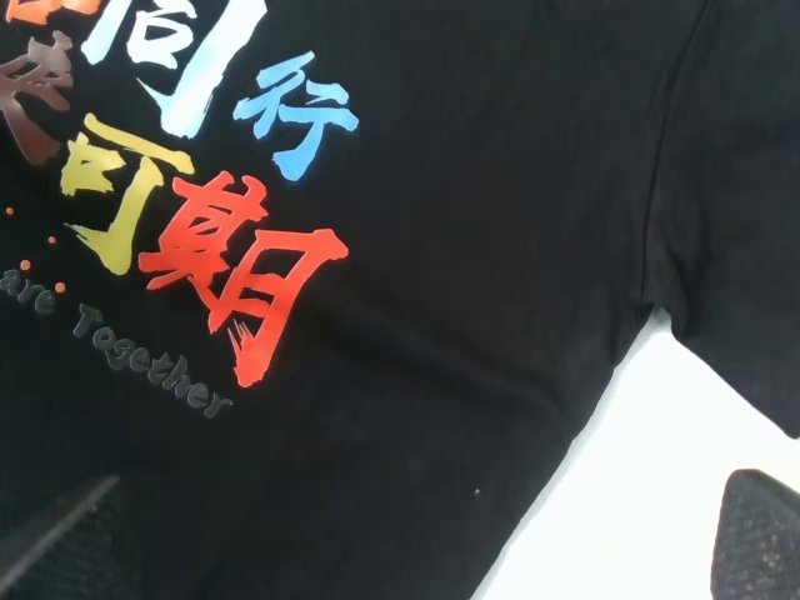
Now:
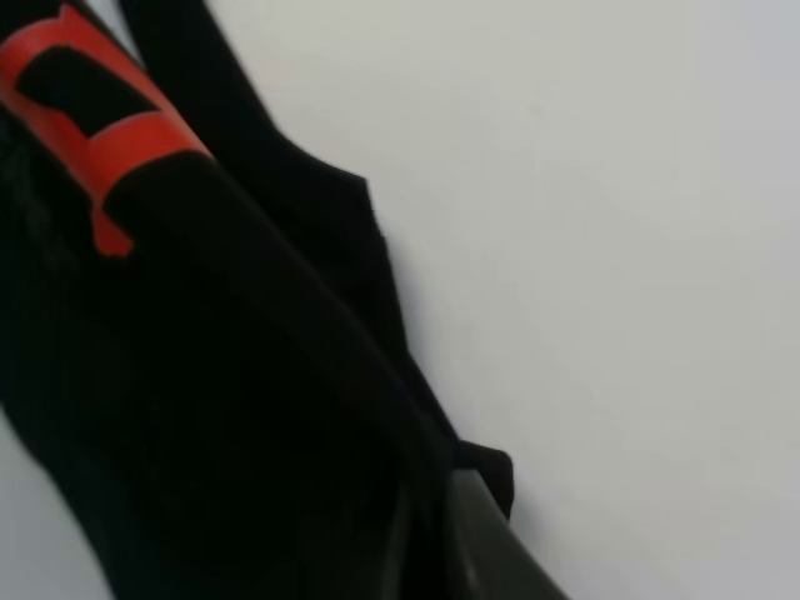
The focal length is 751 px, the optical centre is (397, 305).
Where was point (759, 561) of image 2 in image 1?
out of view
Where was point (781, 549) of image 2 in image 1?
out of view
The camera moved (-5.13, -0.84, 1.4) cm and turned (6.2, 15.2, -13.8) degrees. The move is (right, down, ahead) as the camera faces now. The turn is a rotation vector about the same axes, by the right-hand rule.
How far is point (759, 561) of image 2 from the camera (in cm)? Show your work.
In image 1: out of view, so can't triangulate
Depth by eye ≈ 28.2 cm
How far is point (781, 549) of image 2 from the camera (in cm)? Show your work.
In image 1: out of view, so can't triangulate
Depth by eye ≈ 28.4 cm
